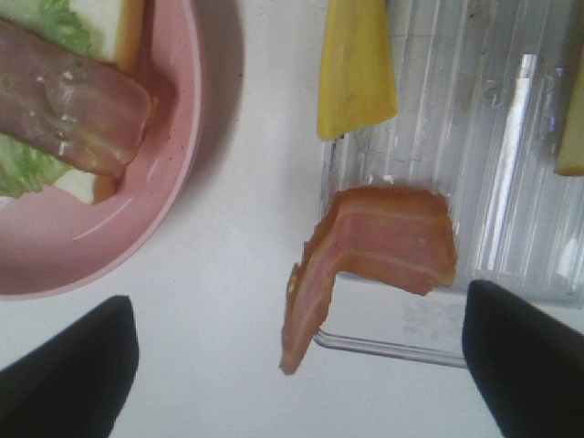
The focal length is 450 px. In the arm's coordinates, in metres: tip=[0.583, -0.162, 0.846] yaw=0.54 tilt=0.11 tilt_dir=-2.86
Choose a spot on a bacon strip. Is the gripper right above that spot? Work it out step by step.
Bacon strip: at (383, 243)
Spot straight below the gripper: (296, 290)
Offset right in the image ≈ 0.035 m
Offset up in the image ≈ -0.017 m, after correcting for the viewing angle (in raw pixels, the point is above the landing spot)
Image right, in the arm's axes = (cos(yaw), sin(yaw)) = (cos(0.54), sin(0.54)) = (0.858, 0.514)
Image up, in the arm's axes = (-sin(yaw), cos(yaw)) = (-0.514, 0.858)
Move = offset right · image right + offset up · image up = 0.035 · (0.858, 0.514) + (-0.017) · (-0.514, 0.858) = (0.039, 0.003) m
New position = tip + move = (0.583, -0.162) + (0.039, 0.003) = (0.622, -0.159) m
Length of the move = √(0.039² + 0.003²) = 0.039 m
Lined up (within 0.02 m)? 0.039 ≥ 0.02, so no
